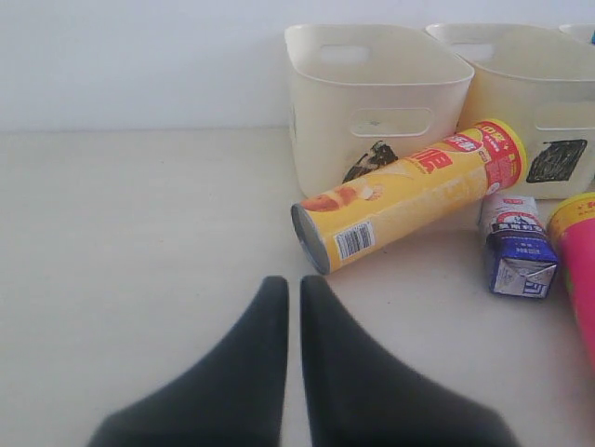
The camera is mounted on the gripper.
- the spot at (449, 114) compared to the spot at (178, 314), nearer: the spot at (178, 314)
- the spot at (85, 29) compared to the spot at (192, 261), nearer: the spot at (192, 261)
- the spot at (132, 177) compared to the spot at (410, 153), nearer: the spot at (410, 153)
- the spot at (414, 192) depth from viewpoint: 37.9 centimetres
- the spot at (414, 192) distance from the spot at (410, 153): 8.2 centimetres
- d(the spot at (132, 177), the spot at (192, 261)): 18.5 centimetres
